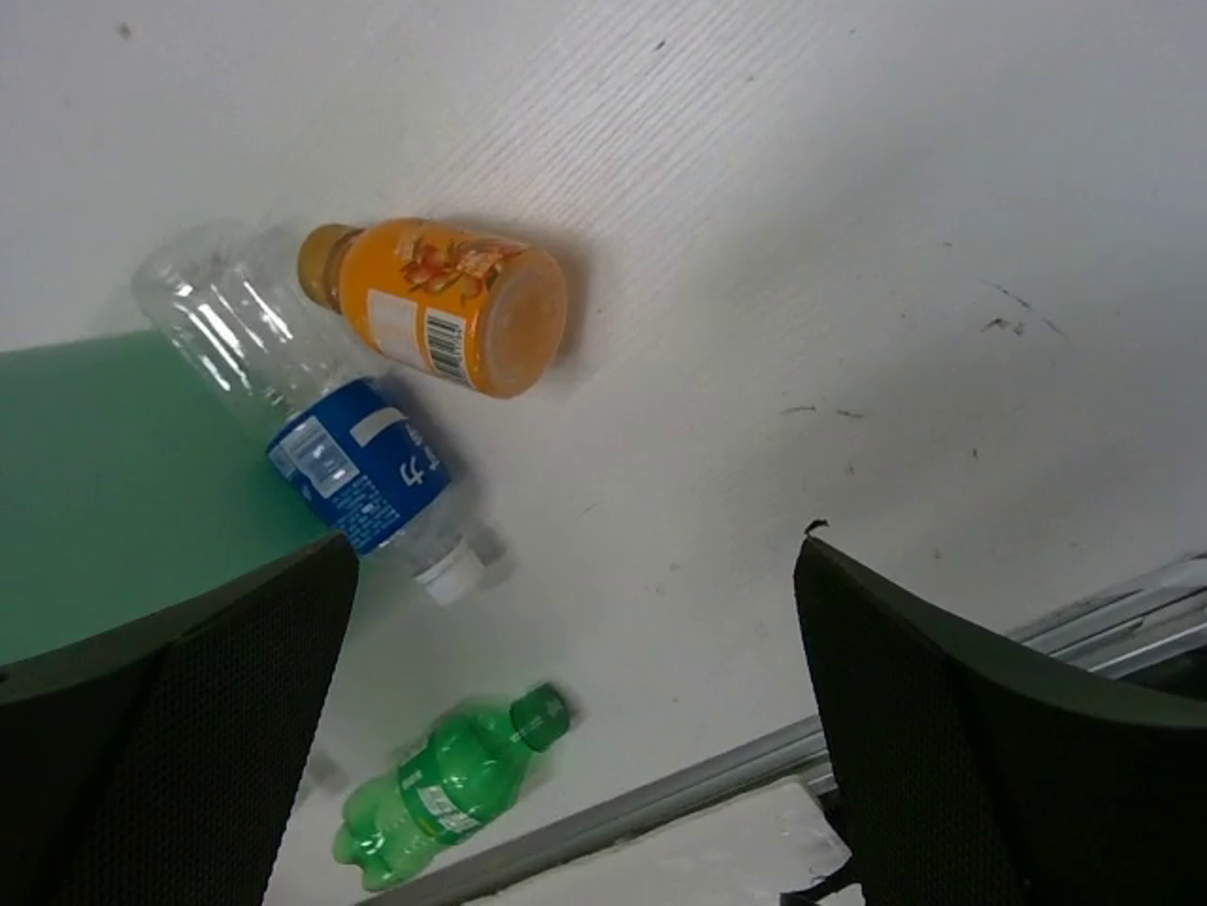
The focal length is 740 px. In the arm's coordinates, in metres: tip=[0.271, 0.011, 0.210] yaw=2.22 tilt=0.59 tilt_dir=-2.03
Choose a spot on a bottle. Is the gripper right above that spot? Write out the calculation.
Bottle: at (462, 306)
Spot straight below the gripper: (717, 350)
Offset right in the picture ≈ -0.085 m
Offset up in the picture ≈ 0.025 m
Picture right, in the arm's axes = (cos(yaw), sin(yaw)) = (cos(2.22), sin(2.22)) = (-0.605, 0.797)
Picture up, in the arm's axes = (-sin(yaw), cos(yaw)) = (-0.797, -0.605)
Move = offset right × picture right + offset up × picture up = -0.085 × (-0.605, 0.797) + 0.025 × (-0.797, -0.605) = (0.032, -0.083) m
Goal = tip + move = (0.271, 0.011) + (0.032, -0.083) = (0.303, -0.072) m
Distance to move = √(0.032² + (-0.083)²) = 0.089 m
Lined up (within 0.02 m)? 0.089 ≥ 0.02, so no
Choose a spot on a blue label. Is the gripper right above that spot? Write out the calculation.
Blue label: at (359, 461)
Spot straight below the gripper: (717, 350)
Offset right in the picture ≈ -0.149 m
Offset up in the picture ≈ -0.050 m
Picture right, in the arm's axes = (cos(yaw), sin(yaw)) = (cos(2.22), sin(2.22)) = (-0.605, 0.797)
Picture up, in the arm's axes = (-sin(yaw), cos(yaw)) = (-0.797, -0.605)
Move = offset right × picture right + offset up × picture up = -0.149 × (-0.605, 0.797) + (-0.050) × (-0.797, -0.605) = (0.130, -0.089) m
Goal = tip + move = (0.271, 0.011) + (0.130, -0.089) = (0.401, -0.078) m
Distance to move = √(0.130² + (-0.089)²) = 0.158 m
Lined up (within 0.02 m)? 0.158 ≥ 0.02, so no
